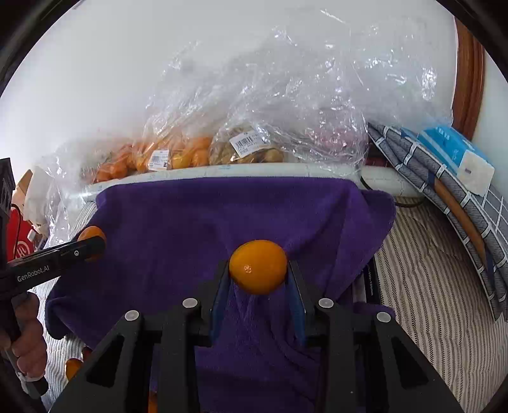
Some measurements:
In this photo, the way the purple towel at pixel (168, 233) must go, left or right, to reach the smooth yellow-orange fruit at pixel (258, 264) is right.
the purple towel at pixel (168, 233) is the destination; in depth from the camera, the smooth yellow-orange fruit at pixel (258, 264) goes farther
